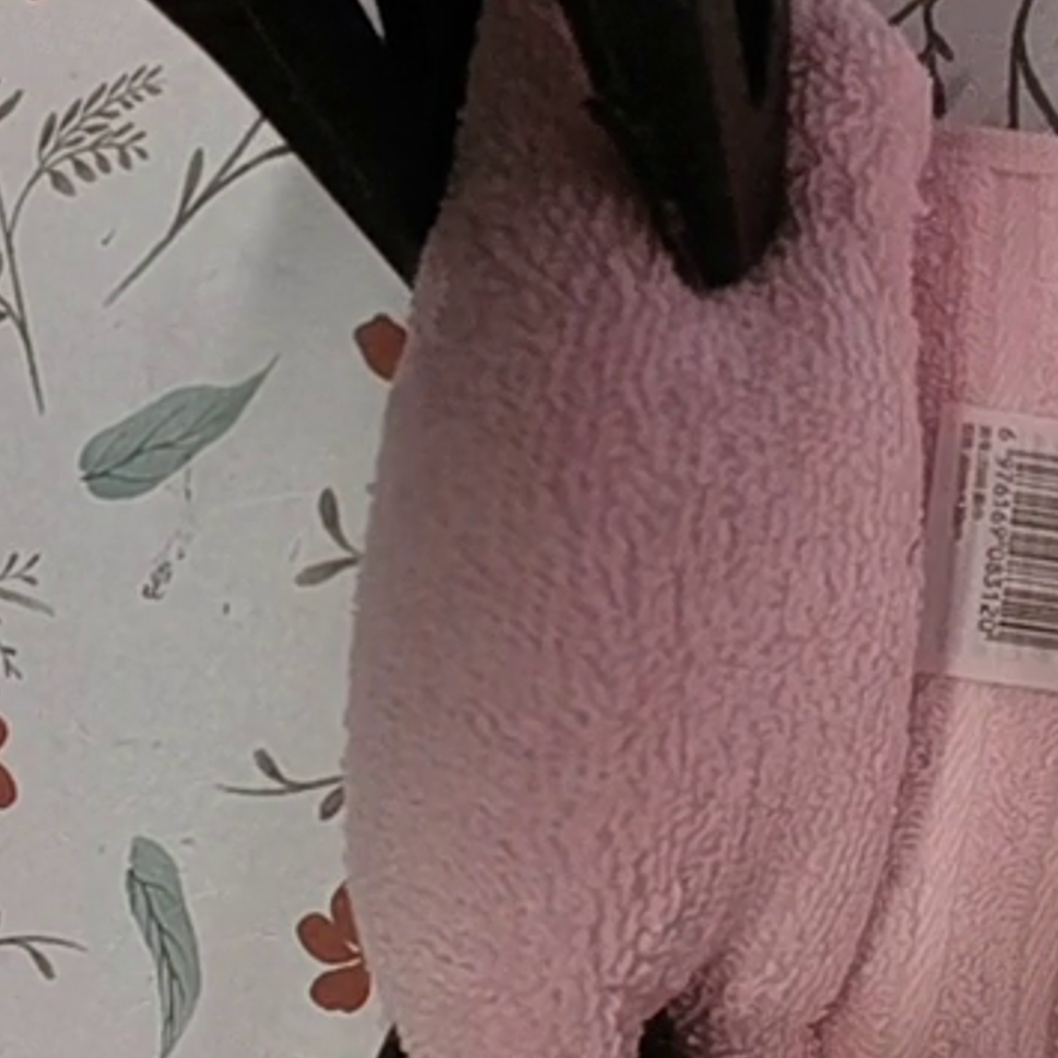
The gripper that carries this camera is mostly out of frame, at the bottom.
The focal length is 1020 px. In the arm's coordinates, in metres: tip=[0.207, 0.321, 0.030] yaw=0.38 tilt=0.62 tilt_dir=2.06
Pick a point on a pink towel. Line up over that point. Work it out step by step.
Pink towel: at (1008, 961)
Where the gripper would land: (549, 979)
Offset right in the image ≈ 0.055 m
Offset up in the image ≈ 0.002 m
Image right, in the arm's axes = (cos(yaw), sin(yaw)) = (cos(0.38), sin(0.38)) = (0.929, 0.371)
Image up, in the arm's axes = (-sin(yaw), cos(yaw)) = (-0.371, 0.929)
Move = offset right × image right + offset up × image up = 0.055 × (0.929, 0.371) + 0.002 × (-0.371, 0.929) = (0.050, 0.022) m
Target = tip + move = (0.207, 0.321) + (0.050, 0.022) = (0.257, 0.343) m
Length of the move = √(0.050² + 0.022²) = 0.055 m
Lined up already (within 0.02 m)? 0.055 ≥ 0.02, so no
